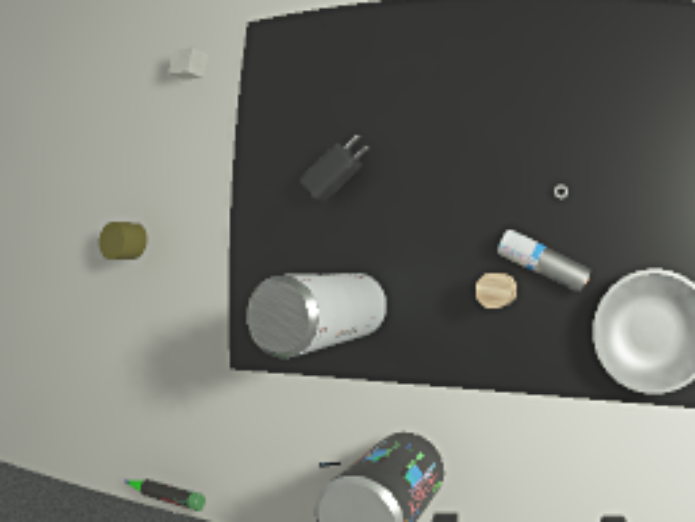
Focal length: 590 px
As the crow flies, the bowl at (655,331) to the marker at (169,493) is 496 mm.
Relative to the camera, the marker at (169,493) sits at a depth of 566 mm.
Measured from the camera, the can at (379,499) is 359 mm away.
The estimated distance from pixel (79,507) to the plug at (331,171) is 1697 mm.
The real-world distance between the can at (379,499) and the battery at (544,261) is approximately 208 mm.
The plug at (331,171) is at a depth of 481 mm.
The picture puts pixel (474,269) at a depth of 456 mm.
